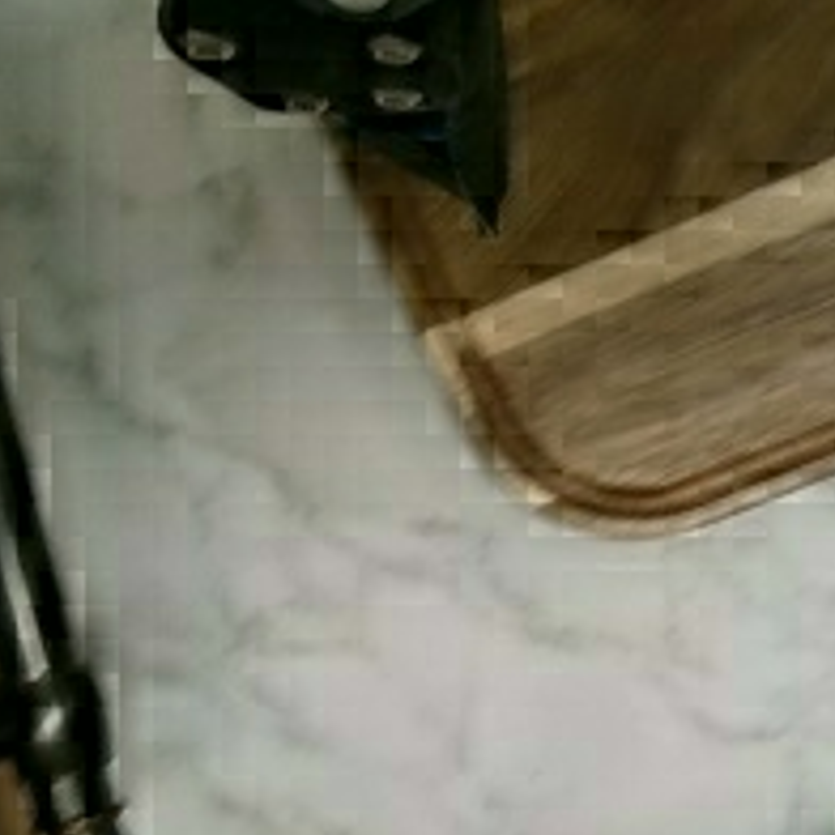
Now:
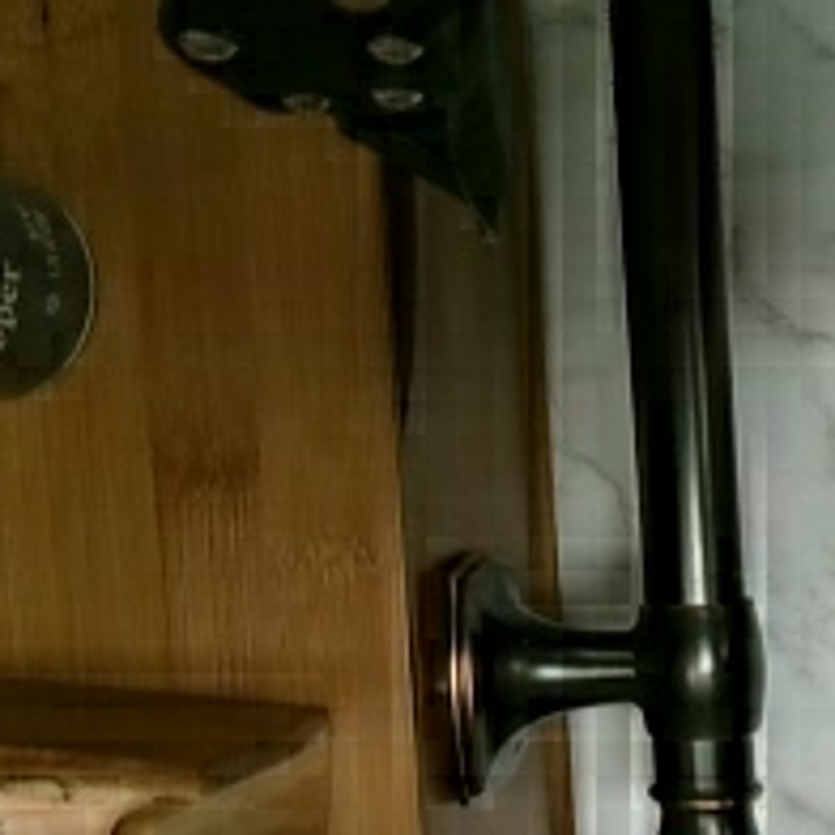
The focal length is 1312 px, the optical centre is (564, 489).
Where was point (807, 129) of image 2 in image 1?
[135, 264]
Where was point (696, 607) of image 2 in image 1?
[36, 679]
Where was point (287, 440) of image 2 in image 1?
out of view
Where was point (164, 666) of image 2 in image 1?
out of view
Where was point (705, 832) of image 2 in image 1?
out of view
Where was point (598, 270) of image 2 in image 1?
out of view
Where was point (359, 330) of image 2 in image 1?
out of view
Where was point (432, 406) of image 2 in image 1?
out of view
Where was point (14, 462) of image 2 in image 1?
out of view
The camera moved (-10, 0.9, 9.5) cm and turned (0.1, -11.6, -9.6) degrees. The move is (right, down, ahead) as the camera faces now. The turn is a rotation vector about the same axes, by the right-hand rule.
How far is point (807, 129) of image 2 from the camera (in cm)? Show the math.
Same point in image 1: (135, 264)
Lens distortion: small
With the camera's turn undone = (135, 264) rotated by (-0.1, 11.6, 9.6) degrees = (454, 231)
Parallax in x = 454 - 807 = -353 px
Pixels from centre = 454 - 564 = -110 px
Depth = (focal length × move right - pixels from centre × move ahead) / parallax = (1312 × (-10) - (-110) × 9.5) / (-353) = (-13120 - (-1045)) / (-353) = -12075 / (-353) = 34.2 cm
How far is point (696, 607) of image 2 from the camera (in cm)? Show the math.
Same point in image 1: (36, 679)
Lens distortion: small
With the camera's turn undone = (36, 679) rotated by (-0.1, 11.6, 9.6) degrees = (301, 606)
Parallax in x = 301 - 696 = -395 px
Pixels from centre = 301 - 564 = -263 px
Depth = (focal length × move right - pixels from centre × move ahead) / parallax = (1312 × (-10) - (-263) × 9.5) / (-395) = (-13120 - (-2498.5)) / (-395) = -10621.5 / (-395) = 26.9 cm
